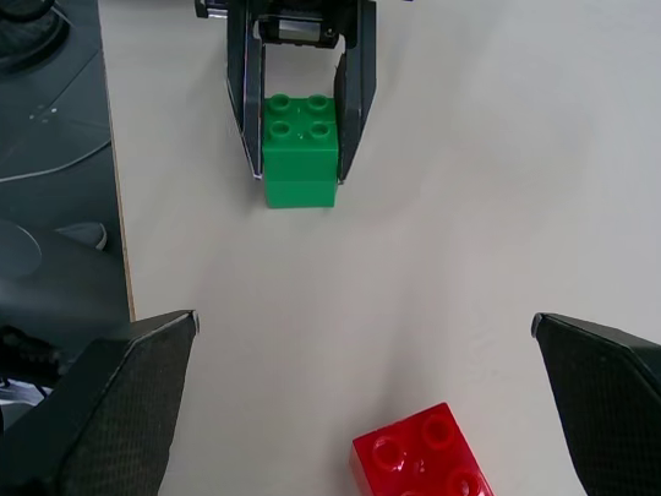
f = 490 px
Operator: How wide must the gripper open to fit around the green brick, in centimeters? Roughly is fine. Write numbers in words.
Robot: Three centimetres
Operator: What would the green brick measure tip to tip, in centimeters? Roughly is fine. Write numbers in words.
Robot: Four centimetres
